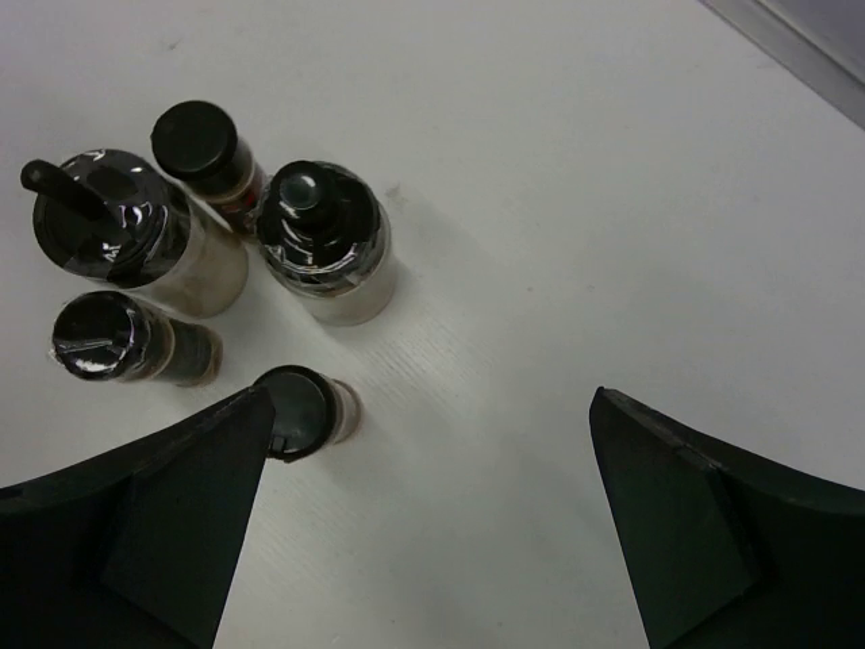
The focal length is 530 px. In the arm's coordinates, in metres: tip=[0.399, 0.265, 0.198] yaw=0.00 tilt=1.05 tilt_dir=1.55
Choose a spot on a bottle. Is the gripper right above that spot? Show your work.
Bottle: pixel (322, 222)
Where the gripper would land: (424, 415)
Offset right in the picture ~ -0.042 m
Offset up in the picture ~ 0.074 m
Picture right, in the arm's axes = (cos(yaw), sin(yaw)) = (cos(0.00), sin(0.00)) = (1.000, 0.000)
Picture up, in the arm's axes = (-sin(yaw), cos(yaw)) = (0.000, 1.000)
Move = offset right * picture right + offset up * picture up = -0.042 * (1.000, 0.000) + 0.074 * (0.000, 1.000) = (-0.042, 0.074) m
Target = tip + move = (0.399, 0.265) + (-0.042, 0.074) = (0.357, 0.339) m
Length of the move = sqrt((-0.042)**2 + 0.074**2) = 0.085 m
Lined up (within 0.02 m)? 0.085 >= 0.02, so no
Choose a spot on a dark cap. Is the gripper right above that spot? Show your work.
Dark cap: pixel (100, 337)
Where the gripper would land: (424, 415)
Offset right in the picture ~ -0.142 m
Offset up in the picture ~ 0.030 m
Picture right, in the arm's axes = (cos(yaw), sin(yaw)) = (cos(0.00), sin(0.00)) = (1.000, 0.000)
Picture up, in the arm's axes = (-sin(yaw), cos(yaw)) = (0.000, 1.000)
Move = offset right * picture right + offset up * picture up = -0.142 * (1.000, 0.000) + 0.030 * (0.000, 1.000) = (-0.142, 0.030) m
Target = tip + move = (0.399, 0.265) + (-0.142, 0.030) = (0.257, 0.295) m
Length of the move = sqrt((-0.142)**2 + 0.030**2) = 0.145 m
Lined up (within 0.02 m)? 0.145 >= 0.02, so no
